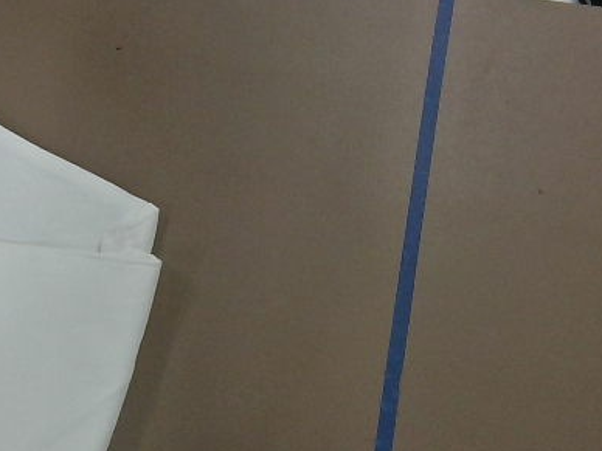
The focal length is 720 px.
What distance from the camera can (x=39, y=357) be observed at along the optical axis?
430 mm

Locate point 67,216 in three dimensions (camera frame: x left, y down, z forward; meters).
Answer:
(0.152, -0.006, 0.457)

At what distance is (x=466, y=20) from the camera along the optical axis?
0.495 meters

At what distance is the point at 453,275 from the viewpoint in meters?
0.456

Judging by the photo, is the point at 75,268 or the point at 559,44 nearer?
the point at 75,268

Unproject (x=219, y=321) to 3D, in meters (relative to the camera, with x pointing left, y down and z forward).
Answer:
(0.051, 0.060, 0.445)

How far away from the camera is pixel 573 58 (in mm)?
491

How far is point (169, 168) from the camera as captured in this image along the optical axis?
467 millimetres

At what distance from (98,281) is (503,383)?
0.254 meters

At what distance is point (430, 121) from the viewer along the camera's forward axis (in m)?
0.478

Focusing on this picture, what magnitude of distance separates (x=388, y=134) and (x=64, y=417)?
0.270 metres

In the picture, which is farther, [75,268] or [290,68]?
[290,68]

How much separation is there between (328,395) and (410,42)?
0.787 ft

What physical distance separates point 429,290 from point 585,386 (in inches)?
4.18

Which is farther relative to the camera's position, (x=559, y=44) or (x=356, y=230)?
(x=559, y=44)

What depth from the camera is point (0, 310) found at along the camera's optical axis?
1.439ft

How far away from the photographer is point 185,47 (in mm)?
485

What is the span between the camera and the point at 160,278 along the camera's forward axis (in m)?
0.451

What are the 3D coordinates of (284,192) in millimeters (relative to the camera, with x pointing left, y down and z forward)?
(11, -21, 465)

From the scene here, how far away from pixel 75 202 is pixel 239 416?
0.567 ft

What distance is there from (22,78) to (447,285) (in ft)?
1.030
